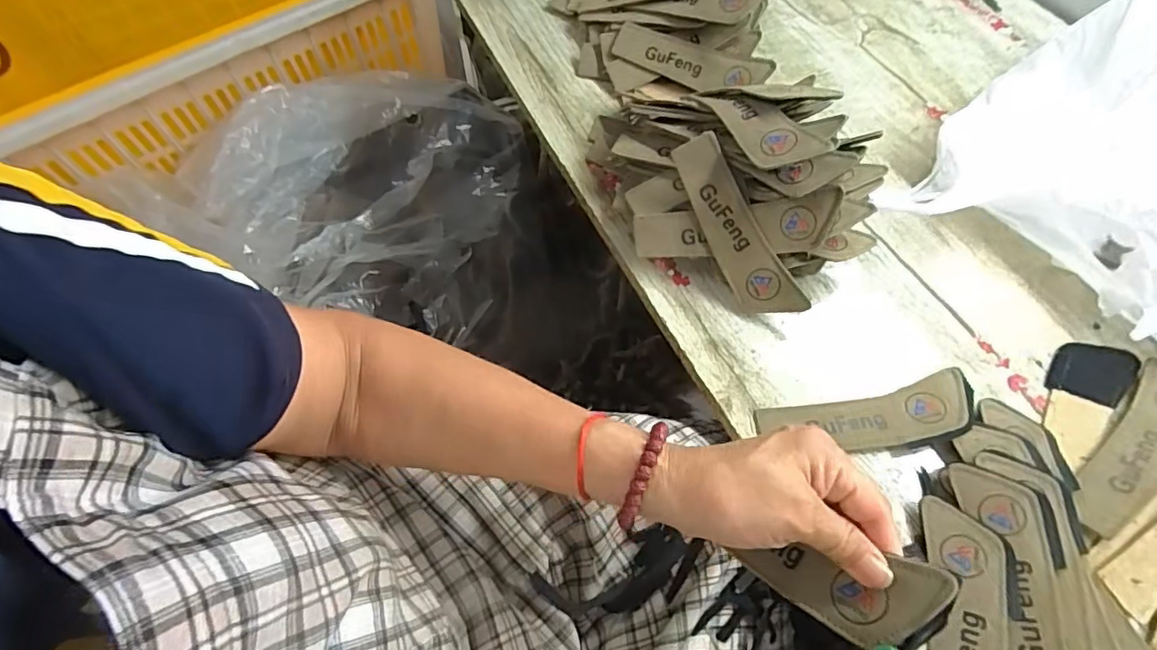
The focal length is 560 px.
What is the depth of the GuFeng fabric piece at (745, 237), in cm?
43.6
